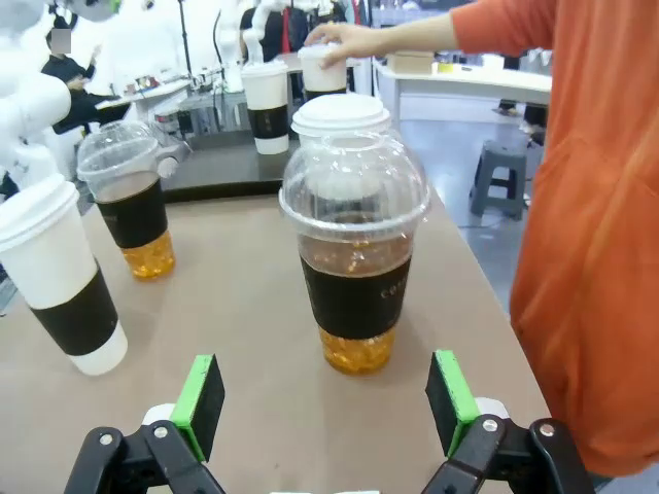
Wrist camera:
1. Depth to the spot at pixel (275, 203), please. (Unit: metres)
approx. 0.534 metres
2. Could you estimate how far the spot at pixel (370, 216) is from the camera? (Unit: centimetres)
approx. 19.2 centimetres
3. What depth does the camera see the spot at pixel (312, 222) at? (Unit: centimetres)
approx. 19.5 centimetres
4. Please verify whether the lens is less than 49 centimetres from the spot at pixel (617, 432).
yes
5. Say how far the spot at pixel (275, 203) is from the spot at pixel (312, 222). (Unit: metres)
approx. 0.351 metres
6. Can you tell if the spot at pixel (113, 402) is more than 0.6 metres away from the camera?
no
